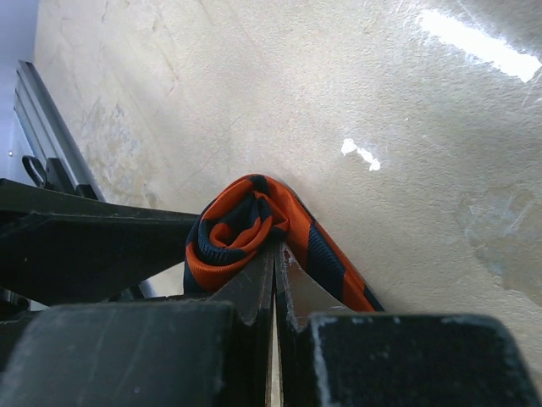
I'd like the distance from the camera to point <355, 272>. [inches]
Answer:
5.2 inches.
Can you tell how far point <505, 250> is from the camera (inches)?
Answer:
3.9 inches.
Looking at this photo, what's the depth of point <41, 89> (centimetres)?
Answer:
41.6 centimetres.
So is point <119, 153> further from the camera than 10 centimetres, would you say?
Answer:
Yes.
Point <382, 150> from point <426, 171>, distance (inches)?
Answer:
0.7 inches.
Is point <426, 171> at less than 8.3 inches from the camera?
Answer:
Yes.
